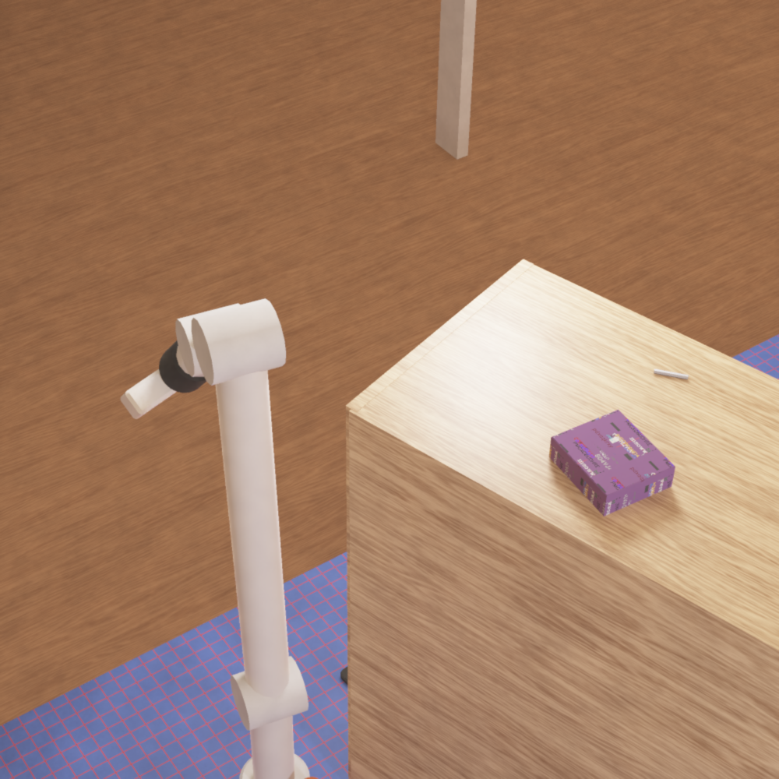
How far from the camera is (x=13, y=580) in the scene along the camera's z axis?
3.033m

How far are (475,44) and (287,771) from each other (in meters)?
3.171

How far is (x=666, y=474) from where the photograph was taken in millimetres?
1374

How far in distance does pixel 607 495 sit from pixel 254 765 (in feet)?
2.251

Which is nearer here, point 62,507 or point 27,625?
point 27,625

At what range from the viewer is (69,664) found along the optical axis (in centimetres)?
288.5

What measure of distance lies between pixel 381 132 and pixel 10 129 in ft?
3.316

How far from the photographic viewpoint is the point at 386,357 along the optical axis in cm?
354.4

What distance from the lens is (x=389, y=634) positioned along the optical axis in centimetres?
162.9

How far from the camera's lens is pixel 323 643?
80.80 inches

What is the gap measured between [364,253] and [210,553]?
103.7 cm

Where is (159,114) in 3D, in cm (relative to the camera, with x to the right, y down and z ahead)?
(-63.8, -76.3, 429.3)

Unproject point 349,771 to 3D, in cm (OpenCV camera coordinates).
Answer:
(-4.8, 46.0, 186.5)

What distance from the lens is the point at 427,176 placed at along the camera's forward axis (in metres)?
4.086

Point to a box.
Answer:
(611, 462)

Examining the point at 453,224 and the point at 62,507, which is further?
the point at 453,224

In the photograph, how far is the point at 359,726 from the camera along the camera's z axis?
178.0 centimetres

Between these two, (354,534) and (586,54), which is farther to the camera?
(586,54)
